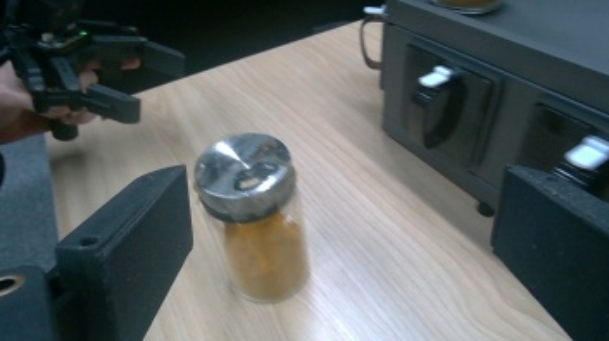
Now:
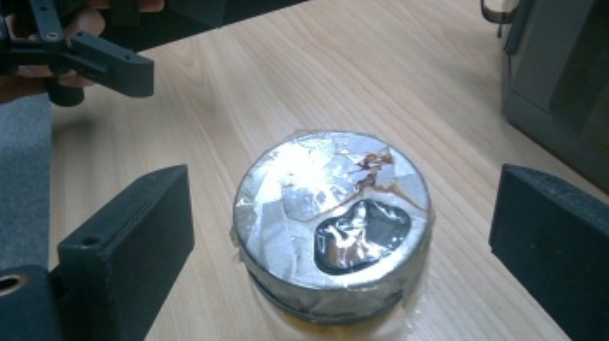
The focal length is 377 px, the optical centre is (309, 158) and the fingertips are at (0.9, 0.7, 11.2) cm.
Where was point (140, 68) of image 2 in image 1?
[132, 104]
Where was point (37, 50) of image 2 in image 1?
[64, 96]
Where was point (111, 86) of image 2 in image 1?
[112, 118]
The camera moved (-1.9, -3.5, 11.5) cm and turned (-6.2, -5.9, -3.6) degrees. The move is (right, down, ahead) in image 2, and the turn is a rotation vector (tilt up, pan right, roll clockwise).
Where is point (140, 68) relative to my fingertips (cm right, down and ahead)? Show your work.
Same point in image 1: (132, 104)
Lens distortion: small
With the camera's turn undone = (132, 104) rotated by (6.2, 5.9, 3.6) degrees = (179, 55)
Parallax in x = 179 - 140 = 39 px
Pixels from centre = 179 - 309 = -130 px
Depth = (focal length * move right - pixels from centre * move ahead) / parallax = (377 * (-1.9) - (-130) * 11.5) / 39 = (-716.3 - (-1495)) / 39 = 778.7 / 39 = 20.0 cm
Right of the camera = (x - centre x) * depth / focal length = (140 - 309) * 20.0 / 377 = -9.0 cm
Down from the camera = (y - centre y) * depth / focal length = (68 - 158) * 20.0 / 377 = -4.8 cm
Offset = (right, down, depth) - fingertips = (-9.0, -4.8, 20.0) - (0.9, 0.7, 11.2) = (-9.9, -5.5, 8.8) cm
Would the fingertips close on that exact spot? no
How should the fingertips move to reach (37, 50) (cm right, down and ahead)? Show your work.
Same point in image 1: (64, 96)
Lens distortion: small
With the camera's turn undone = (64, 96) rotated by (6.2, 5.9, 3.6) degrees = (116, 44)
Parallax in x = 116 - 37 = 79 px
Pixels from centre = 116 - 309 = -193 px
Depth = (focal length * move right - pixels from centre * move ahead) / parallax = (377 * (-1.9) - (-193) * 11.5) / 79 = (-716.3 - (-2219.5)) / 79 = 1503.2 / 79 = 19.0 cm
Right of the camera: about -13.9 cm
Down from the camera: about -5.5 cm
Offset = (right, down, depth) - fingertips = (-13.9, -5.5, 19.0) - (0.9, 0.7, 11.2) = (-14.8, -6.2, 7.8) cm
Would the fingertips close on that exact spot? no
